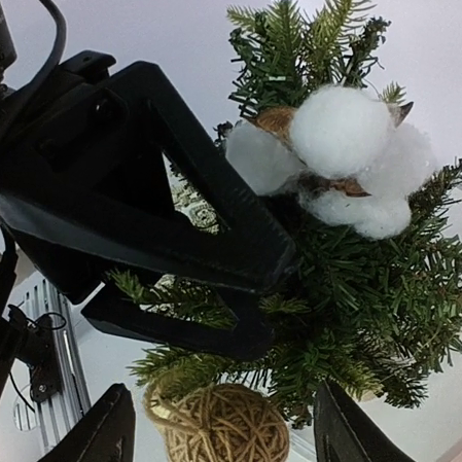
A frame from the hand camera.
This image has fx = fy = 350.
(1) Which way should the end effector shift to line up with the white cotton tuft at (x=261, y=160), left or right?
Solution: Right
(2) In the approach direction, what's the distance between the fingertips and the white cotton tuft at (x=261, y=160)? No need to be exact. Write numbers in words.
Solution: Six centimetres
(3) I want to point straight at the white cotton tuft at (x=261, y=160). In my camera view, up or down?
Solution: Up
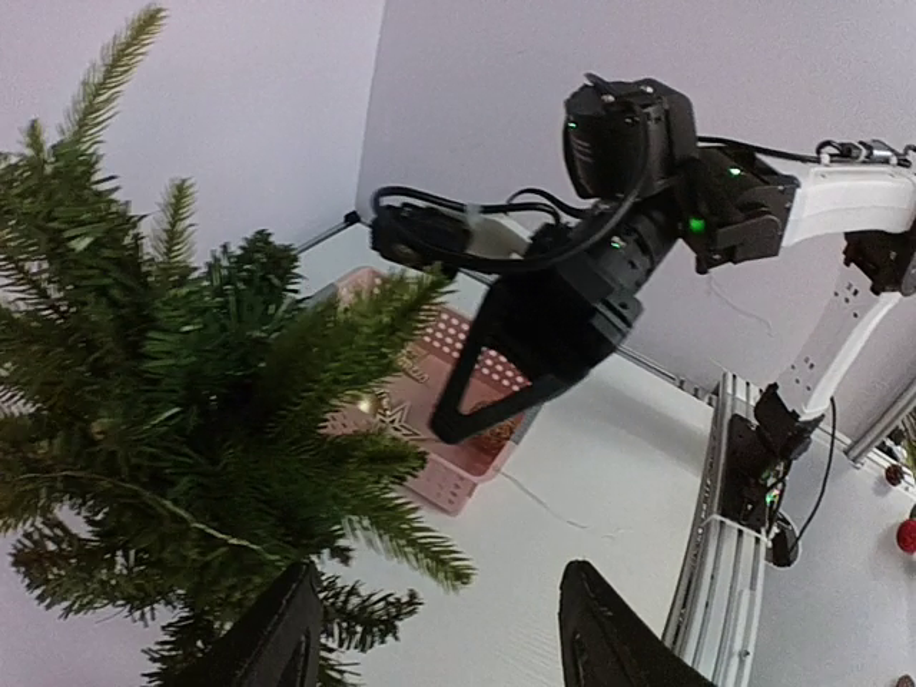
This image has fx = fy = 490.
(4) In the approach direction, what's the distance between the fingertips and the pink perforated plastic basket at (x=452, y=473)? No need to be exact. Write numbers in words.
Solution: Twenty-eight centimetres
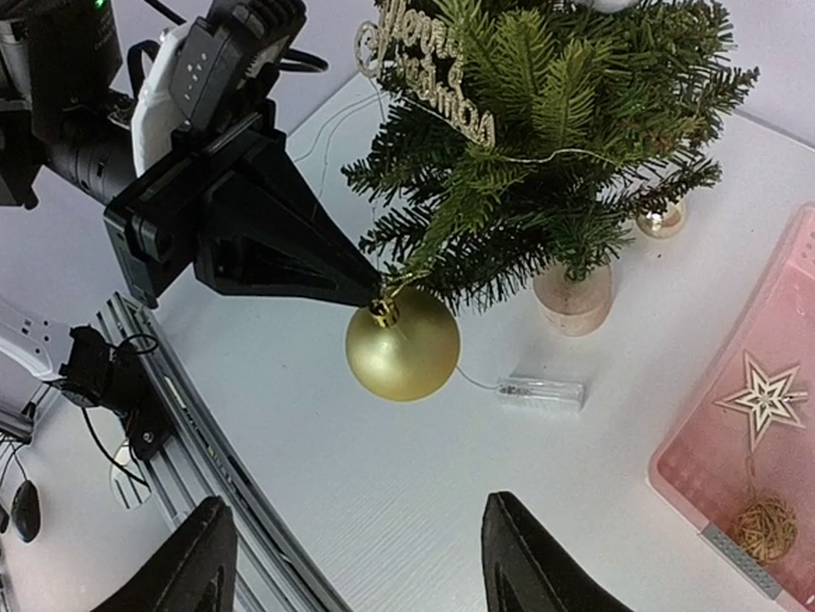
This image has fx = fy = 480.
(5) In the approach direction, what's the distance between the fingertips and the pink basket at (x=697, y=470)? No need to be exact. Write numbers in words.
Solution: Fourteen centimetres
